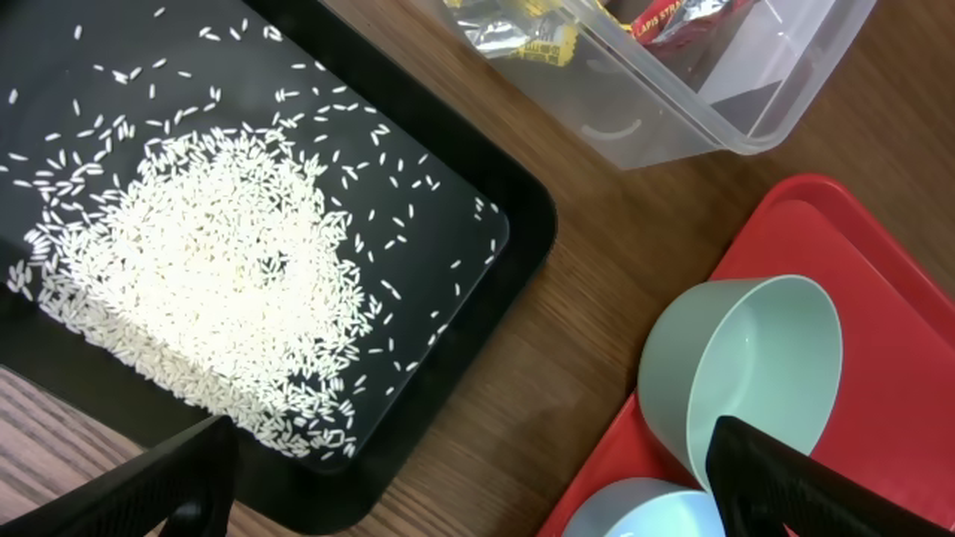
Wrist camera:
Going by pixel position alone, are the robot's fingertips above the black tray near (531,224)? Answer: No.
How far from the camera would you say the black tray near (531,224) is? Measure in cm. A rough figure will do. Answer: Roughly 24 cm.
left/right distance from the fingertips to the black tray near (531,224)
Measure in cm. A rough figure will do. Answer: Just about 3 cm to the right.
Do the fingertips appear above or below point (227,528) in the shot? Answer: In the shot, the fingertips are above point (227,528).
